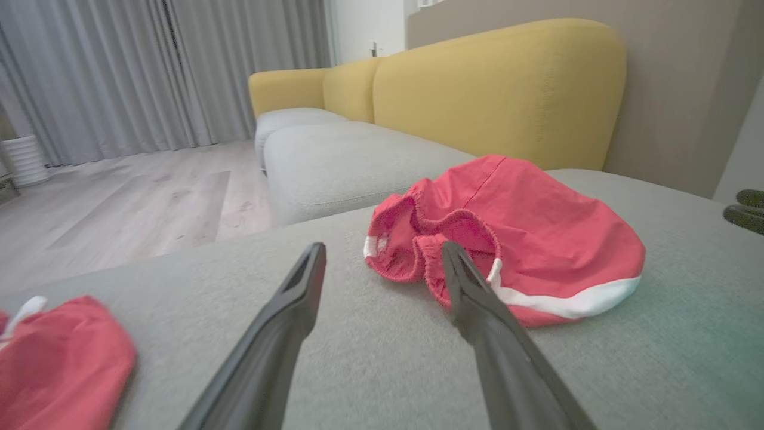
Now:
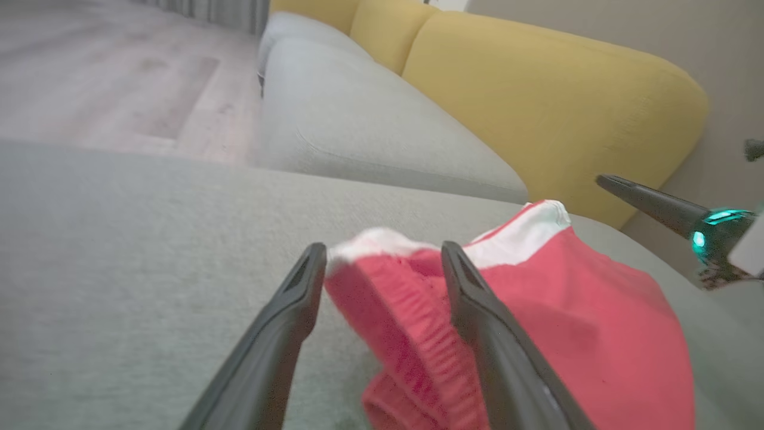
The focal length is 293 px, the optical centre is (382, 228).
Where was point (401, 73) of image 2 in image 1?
[373, 121]
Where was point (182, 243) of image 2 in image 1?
[221, 276]
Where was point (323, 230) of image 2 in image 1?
[303, 246]
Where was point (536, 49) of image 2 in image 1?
[460, 57]
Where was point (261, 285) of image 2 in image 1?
[266, 282]
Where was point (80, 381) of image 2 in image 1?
[184, 339]
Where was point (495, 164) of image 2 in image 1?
[459, 160]
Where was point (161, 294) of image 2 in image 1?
[214, 300]
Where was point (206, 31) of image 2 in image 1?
[213, 153]
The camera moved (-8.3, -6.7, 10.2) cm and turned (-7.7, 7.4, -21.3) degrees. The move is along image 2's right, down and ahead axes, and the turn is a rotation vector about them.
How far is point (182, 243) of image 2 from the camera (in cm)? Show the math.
Same point in image 1: (221, 276)
Lens distortion: small
Corrected for the turn = (221, 276) rotated by (7.7, -7.4, 21.3) degrees = (168, 165)
Disparity in y = 165 − 243 = -78 px
Pixels from centre = 165 − 228 = -63 px
Depth = (focal length × move down − pixels from centre × move ahead) / disparity = (293 × (-6.7) − (-63) × 10.2) / (-78) = (-1963.1 − (-642.6)) / (-78) = -1320.5 / (-78) = 16.9 cm
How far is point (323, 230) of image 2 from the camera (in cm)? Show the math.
Same point in image 1: (303, 246)
Lens distortion: small
Corrected for the turn = (303, 246) rotated by (7.7, -7.4, 21.3) degrees = (267, 169)
Disparity in y = 169 − 230 = -61 px
Pixels from centre = 169 − 228 = -59 px
Depth = (focal length × move down − pixels from centre × move ahead) / disparity = (293 × (-6.7) − (-59) × 10.2) / (-61) = (-1963.1 − (-601.8)) / (-61) = -1361.3 / (-61) = 22.3 cm
